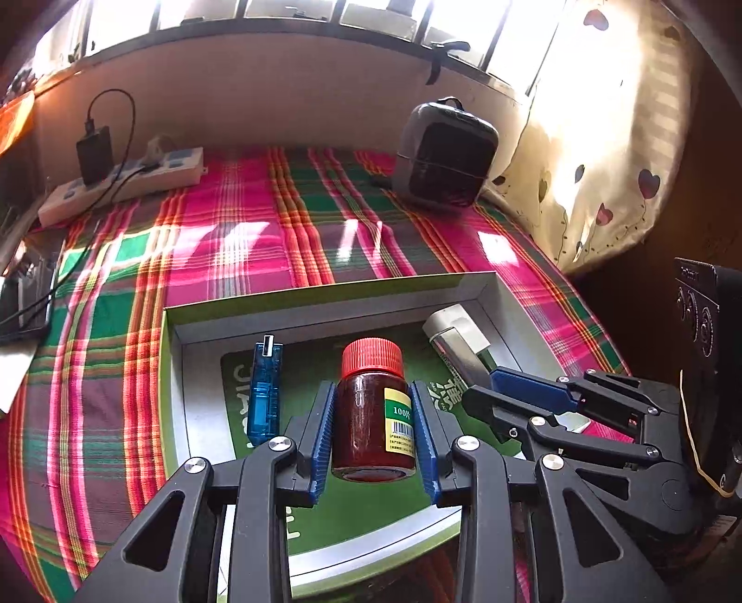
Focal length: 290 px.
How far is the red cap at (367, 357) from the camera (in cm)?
12.3
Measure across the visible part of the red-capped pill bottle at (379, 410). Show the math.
Real size ≈ 2.9 cm
Edge pixels: (334, 410), (411, 410)
Size in the image = 411 - 334 = 77 px
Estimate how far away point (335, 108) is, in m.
0.359
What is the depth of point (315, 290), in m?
0.163
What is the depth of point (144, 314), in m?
0.155
